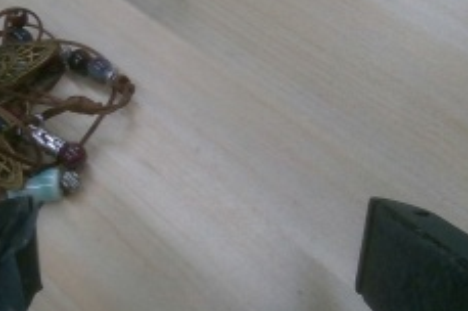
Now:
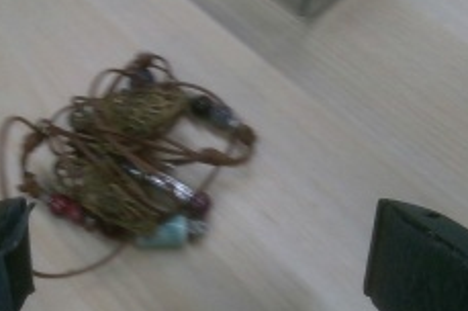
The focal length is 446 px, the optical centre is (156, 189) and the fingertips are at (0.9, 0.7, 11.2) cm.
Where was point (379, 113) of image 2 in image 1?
[261, 57]
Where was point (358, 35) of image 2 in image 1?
out of view
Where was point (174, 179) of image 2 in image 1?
[45, 131]
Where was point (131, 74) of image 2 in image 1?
[2, 32]
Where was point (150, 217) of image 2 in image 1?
[17, 170]
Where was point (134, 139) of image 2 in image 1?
out of view
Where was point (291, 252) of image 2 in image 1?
[173, 199]
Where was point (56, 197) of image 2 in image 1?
out of view
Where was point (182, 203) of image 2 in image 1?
[53, 154]
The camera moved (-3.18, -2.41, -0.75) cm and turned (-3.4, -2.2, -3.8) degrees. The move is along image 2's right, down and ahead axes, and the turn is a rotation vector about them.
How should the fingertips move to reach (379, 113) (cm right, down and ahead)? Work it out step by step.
Match in image 1: (261, 57)
Lens distortion: small
Without the rotation = (261, 57) rotated by (3.4, 2.2, 3.8) degrees = (291, 34)
Disparity in x = 291 - 379 = -88 px
Pixels from centre = 291 - 156 = 135 px
Depth = (focal length * move right - pixels from centre * move ahead) / disparity = (446 * (-3.18) - 135 * (-0.75)) / (-88) = (-1418.28 - (-101.25)) / (-88) = -1317.03 / (-88) = 15.0 cm
Right of the camera = (x - centre x) * depth / focal length = (379 - 156) * 15.0 / 446 = 7.5 cm
Down from the camera = (y - centre y) * depth / focal length = (113 - 189) * 15.0 / 446 = -2.6 cm
From the fingertips = (right, down, depth) - fingertips = (7.5, -2.6, 15.0) - (0.9, 0.7, 11.2) = (6.6, -3.3, 3.8) cm
If I closed now, would that point be between the fingertips? no
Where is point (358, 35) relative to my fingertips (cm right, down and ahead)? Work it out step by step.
Match in image 1: out of view, so can't triangulate
Depth by eye ≈ 16.0 cm
Right of the camera = (x - centre x) * depth / focal length = (358 - 156) * 16.0 / 446 = 7.2 cm
Down from the camera = (y - centre y) * depth / focal length = (35 - 189) * 16.0 / 446 = -5.5 cm
From the fingertips = (right, down, depth) - fingertips = (7.2, -5.5, 16.0) - (0.9, 0.7, 11.2) = (6.3, -6.2, 4.8) cm
If I closed now, would that point be between the fingertips? no
